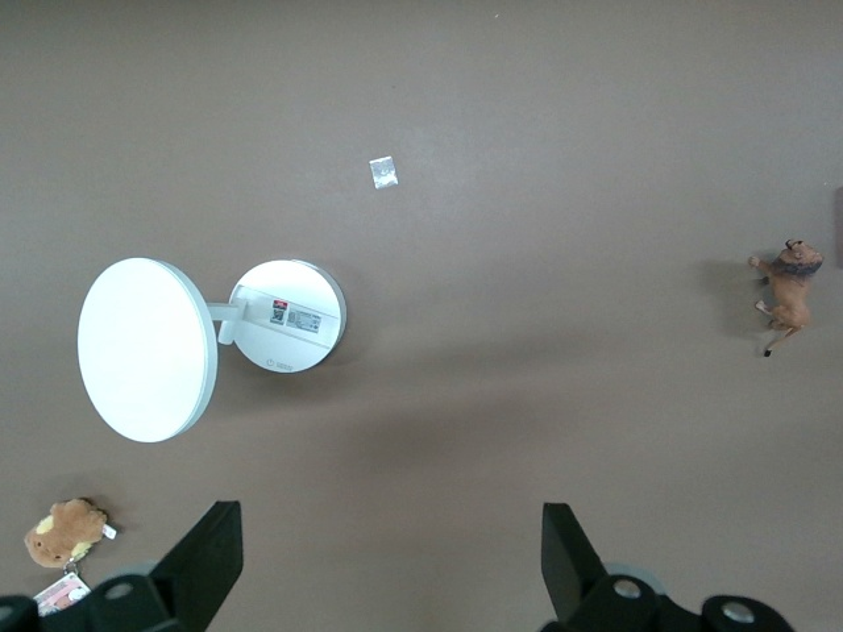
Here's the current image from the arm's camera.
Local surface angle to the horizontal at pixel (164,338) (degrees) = 18°
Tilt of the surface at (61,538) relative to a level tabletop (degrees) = 24°
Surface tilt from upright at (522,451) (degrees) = 90°
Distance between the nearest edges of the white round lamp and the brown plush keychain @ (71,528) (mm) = 251mm
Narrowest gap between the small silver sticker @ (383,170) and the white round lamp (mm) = 103mm
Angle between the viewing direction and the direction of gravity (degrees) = 7°
